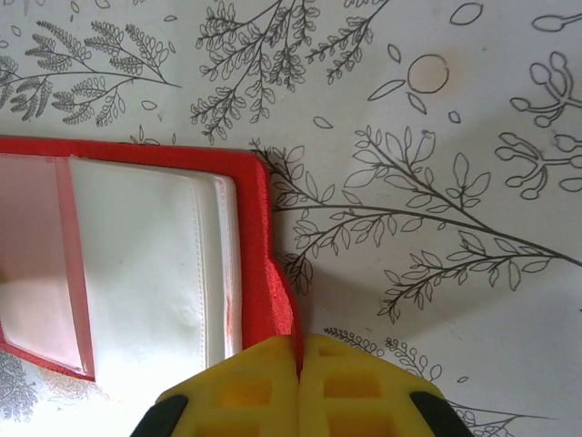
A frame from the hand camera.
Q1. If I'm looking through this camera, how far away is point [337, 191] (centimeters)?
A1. Estimated at 9.7cm.

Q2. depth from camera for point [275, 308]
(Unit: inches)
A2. Its depth is about 4.3in.

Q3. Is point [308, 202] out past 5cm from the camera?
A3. Yes

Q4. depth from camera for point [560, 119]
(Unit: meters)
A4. Somewhere near 0.074m.

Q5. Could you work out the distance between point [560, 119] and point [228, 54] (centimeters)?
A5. Just about 8.4cm.

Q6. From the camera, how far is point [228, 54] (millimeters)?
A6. The camera is 101mm from point [228, 54].

